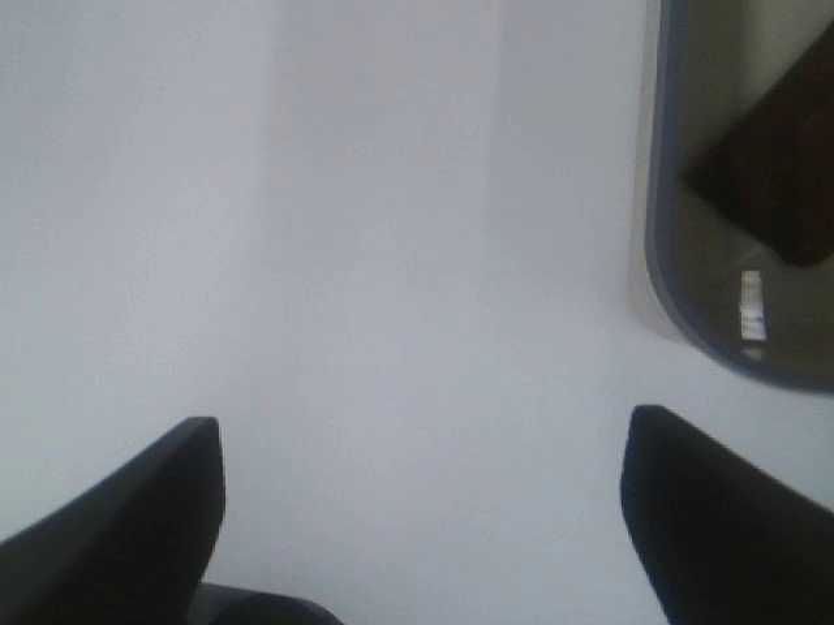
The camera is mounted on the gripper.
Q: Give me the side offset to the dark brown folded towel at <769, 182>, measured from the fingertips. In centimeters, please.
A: Right by 20.7 cm
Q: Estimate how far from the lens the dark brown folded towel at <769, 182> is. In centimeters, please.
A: 37.7 cm
